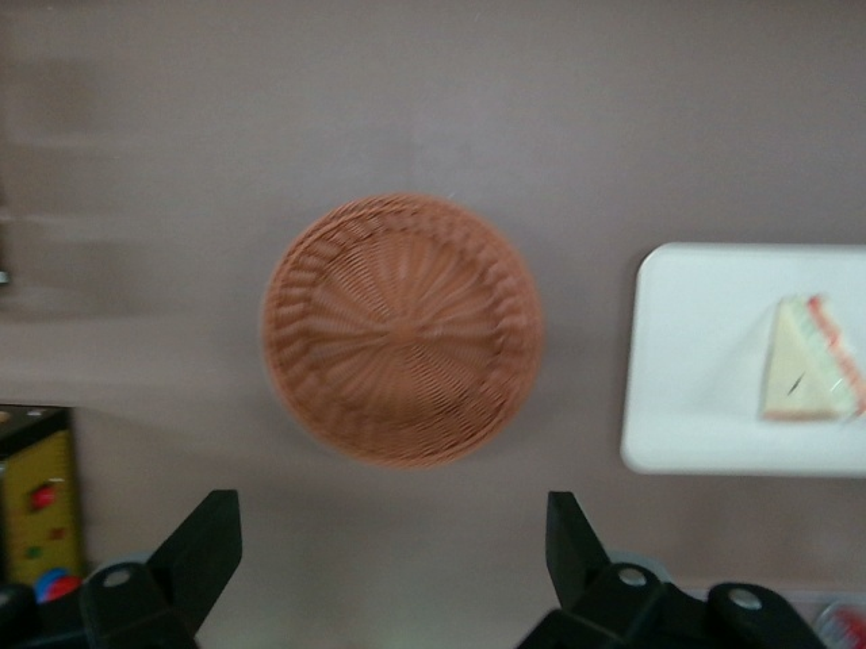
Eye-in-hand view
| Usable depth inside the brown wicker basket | 47 millimeters |
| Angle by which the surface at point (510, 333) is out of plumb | 37° |
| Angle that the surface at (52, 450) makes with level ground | 87° |
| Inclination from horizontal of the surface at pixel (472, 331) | 2° |
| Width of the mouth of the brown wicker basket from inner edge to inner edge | 274 millimeters |
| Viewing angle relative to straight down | 10° |
